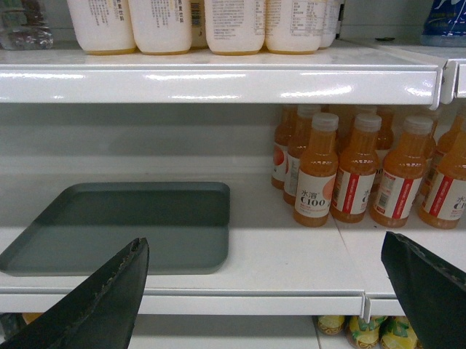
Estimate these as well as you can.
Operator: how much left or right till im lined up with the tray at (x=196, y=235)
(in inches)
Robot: left: 3.3 in
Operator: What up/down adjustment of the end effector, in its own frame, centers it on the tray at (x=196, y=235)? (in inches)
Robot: down: 10.0 in
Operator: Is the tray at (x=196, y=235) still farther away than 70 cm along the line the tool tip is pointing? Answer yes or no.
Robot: no
